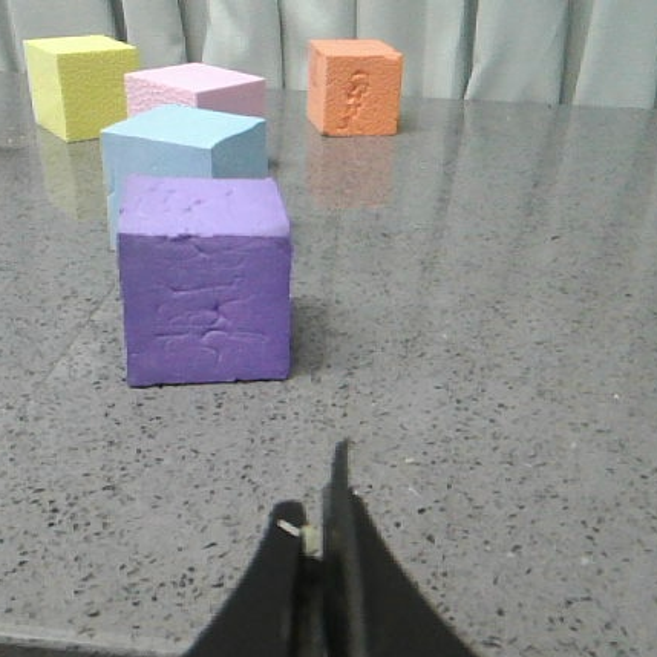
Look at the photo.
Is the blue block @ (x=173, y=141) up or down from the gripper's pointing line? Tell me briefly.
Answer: Move up.
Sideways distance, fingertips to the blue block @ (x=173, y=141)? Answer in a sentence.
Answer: The TCP must translate sideways to align with the blue block @ (x=173, y=141), by 6.4 centimeters left.
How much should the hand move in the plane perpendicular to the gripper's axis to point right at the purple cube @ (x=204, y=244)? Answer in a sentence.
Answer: To face the purple cube @ (x=204, y=244) head-on, the hand should translate 3.8 centimeters left and 1.6 centimeters up.
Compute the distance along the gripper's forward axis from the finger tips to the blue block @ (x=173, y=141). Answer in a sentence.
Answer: The forward offset of the blue block @ (x=173, y=141) from the gripper's fingertips along the gripper's pointing direction is 25.0 centimeters.
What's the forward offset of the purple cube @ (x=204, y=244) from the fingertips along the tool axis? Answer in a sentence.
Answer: The axial distance from the jaws to the purple cube @ (x=204, y=244) is 14.8 centimeters.
